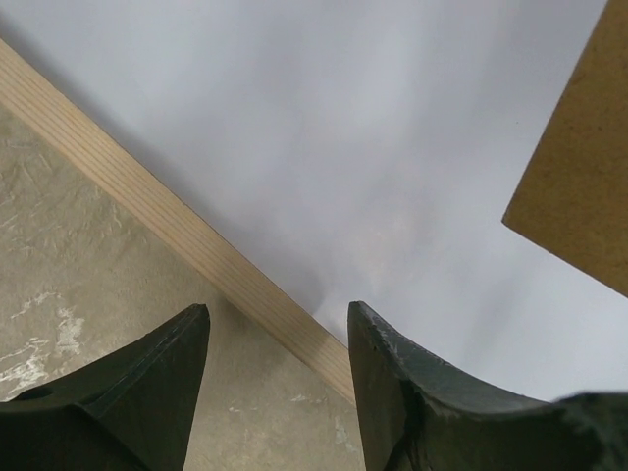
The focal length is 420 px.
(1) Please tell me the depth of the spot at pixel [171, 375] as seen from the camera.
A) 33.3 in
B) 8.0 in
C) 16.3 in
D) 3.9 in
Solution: D
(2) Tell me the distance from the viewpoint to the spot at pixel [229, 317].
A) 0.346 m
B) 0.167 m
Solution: B
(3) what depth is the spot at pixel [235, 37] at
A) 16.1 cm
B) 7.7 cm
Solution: A
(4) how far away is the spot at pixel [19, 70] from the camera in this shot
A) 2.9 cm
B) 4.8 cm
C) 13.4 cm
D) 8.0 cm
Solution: C
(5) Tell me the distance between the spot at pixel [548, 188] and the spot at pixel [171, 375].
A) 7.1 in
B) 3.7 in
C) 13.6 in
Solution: B
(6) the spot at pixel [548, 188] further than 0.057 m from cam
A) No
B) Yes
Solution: B
